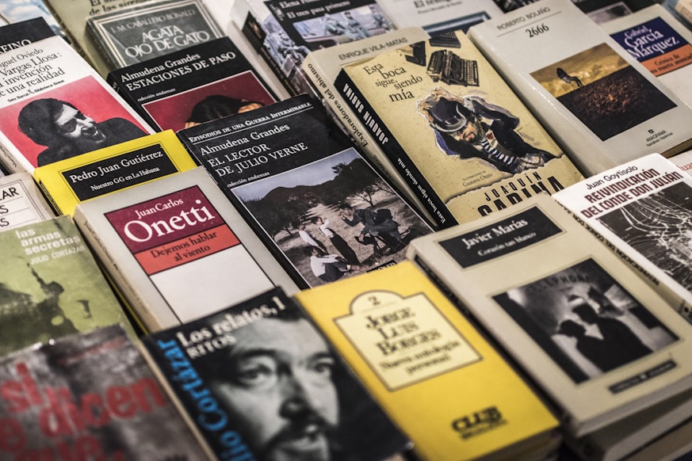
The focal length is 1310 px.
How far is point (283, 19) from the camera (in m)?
1.402
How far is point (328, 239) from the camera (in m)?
1.193
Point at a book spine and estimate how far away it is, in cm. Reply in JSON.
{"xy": [395, 153], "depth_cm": 127.0}
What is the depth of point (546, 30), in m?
1.407
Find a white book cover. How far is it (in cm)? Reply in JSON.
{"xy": [178, 249], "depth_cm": 113.9}
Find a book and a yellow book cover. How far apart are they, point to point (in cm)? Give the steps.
Book: at (306, 190), depth ≈ 122.9 cm
Yellow book cover: at (453, 126), depth ≈ 129.1 cm
Difference across the image ≈ 15.9 cm
Depth difference = 129.1 − 122.9 = 6.2 cm
Straight-line distance = √(difference across the image² + depth difference²) = √(15.9² + 6.2²) = 17.1 cm
